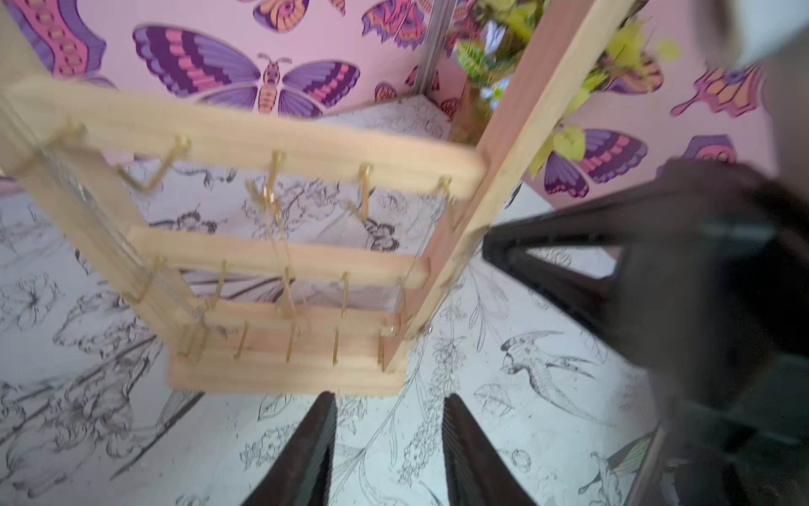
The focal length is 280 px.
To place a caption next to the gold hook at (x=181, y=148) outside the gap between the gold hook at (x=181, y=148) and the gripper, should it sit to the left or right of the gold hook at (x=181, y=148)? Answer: left
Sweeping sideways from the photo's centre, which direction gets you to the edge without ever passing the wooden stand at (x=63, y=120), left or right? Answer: right
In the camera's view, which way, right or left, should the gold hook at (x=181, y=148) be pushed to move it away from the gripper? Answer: left
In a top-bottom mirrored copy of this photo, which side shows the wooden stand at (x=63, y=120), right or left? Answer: left
